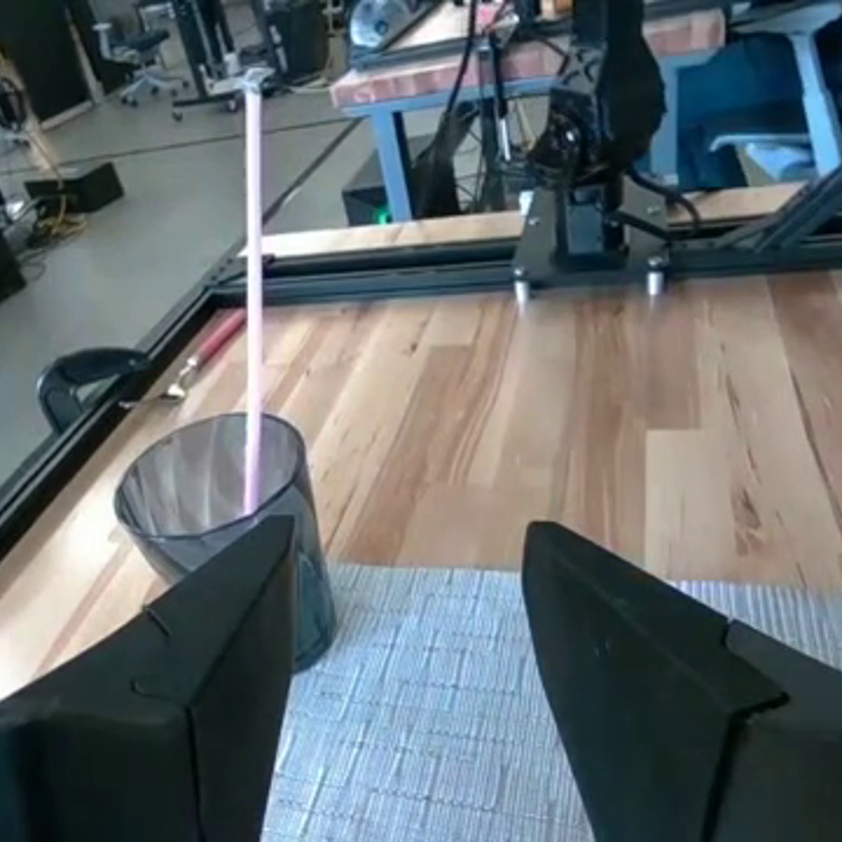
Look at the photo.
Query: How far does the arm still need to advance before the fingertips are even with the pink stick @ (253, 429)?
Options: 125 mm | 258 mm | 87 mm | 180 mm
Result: 258 mm
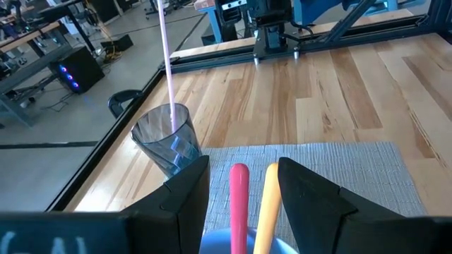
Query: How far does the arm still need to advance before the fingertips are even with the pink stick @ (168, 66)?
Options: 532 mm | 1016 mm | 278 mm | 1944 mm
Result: 278 mm
